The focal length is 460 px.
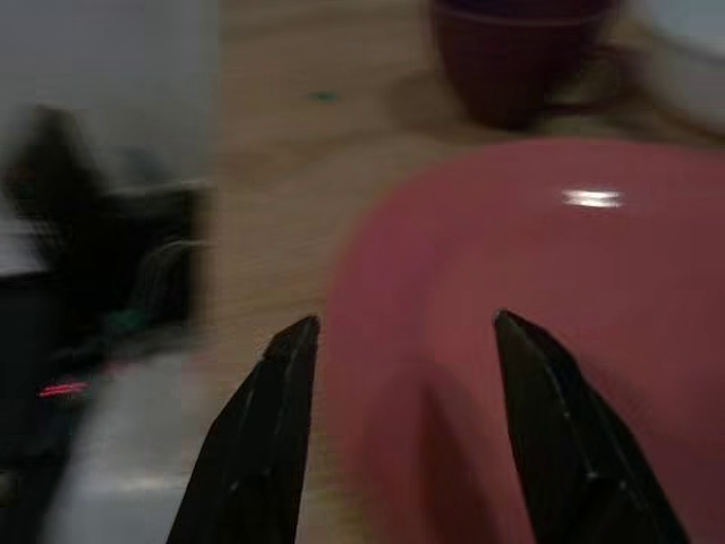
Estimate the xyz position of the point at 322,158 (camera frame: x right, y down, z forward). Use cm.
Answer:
(-2.2, -5.6, 23.0)

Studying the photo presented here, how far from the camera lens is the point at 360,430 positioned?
0.124 meters

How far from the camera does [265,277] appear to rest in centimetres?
17.5

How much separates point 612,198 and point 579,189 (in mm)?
14

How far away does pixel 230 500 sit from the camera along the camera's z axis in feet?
0.198

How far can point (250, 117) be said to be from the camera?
0.858ft

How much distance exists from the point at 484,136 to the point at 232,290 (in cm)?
15.3

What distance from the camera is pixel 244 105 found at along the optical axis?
27.0 cm

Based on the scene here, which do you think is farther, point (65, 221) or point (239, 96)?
point (65, 221)

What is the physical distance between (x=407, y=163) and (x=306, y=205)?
0.180 feet

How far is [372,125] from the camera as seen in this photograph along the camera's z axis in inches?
9.82

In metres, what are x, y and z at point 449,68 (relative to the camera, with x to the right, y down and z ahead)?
(0.043, -0.103, 0.236)

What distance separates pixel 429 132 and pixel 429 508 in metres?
0.186

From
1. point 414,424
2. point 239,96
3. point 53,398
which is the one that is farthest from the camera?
point 53,398

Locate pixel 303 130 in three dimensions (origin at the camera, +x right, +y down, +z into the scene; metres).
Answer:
(-0.034, -0.075, 0.248)

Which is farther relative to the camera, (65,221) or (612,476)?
(65,221)

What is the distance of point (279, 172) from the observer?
22.3 centimetres

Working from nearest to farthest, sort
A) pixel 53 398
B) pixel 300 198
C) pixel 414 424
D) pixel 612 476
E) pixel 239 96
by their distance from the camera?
1. pixel 612 476
2. pixel 414 424
3. pixel 300 198
4. pixel 239 96
5. pixel 53 398

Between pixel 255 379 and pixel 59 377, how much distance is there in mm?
911

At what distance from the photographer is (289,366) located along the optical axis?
0.270ft

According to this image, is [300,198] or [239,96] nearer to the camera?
[300,198]

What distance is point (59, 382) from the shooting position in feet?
2.649

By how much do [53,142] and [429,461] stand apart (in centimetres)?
95.7
